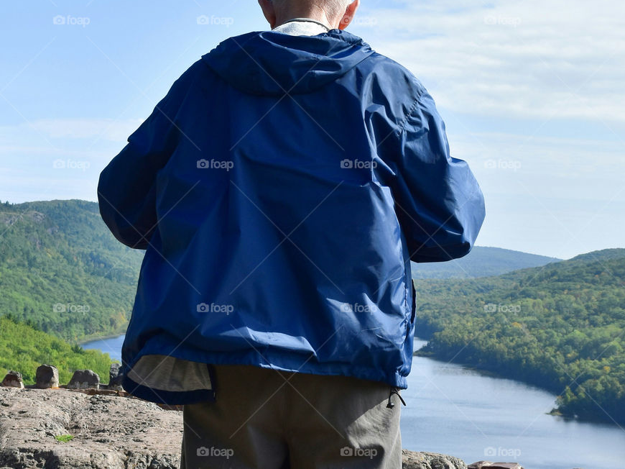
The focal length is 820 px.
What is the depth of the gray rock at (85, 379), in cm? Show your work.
Opposite edges: (67, 384), (99, 384)
Actual span ≈ 23.7 cm
Span in the image = 99 - 67 = 32 px
Depth = focal length × actual span / span in the image = 820 × 23.7 / 32 = 607.3 cm
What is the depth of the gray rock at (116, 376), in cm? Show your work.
Opposite edges: (115, 363), (115, 390)
Actual span ≈ 19.6 cm
Span in the image = 390 - 363 = 27 px
Depth = focal length × actual span / span in the image = 820 × 19.6 / 27 = 595.3 cm
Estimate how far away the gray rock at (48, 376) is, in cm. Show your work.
Opposite edges: (44, 363), (44, 389)
Actual span ≈ 18.6 cm
Span in the image = 389 - 363 = 26 px
Depth = focal length × actual span / span in the image = 820 × 18.6 / 26 = 586.6 cm
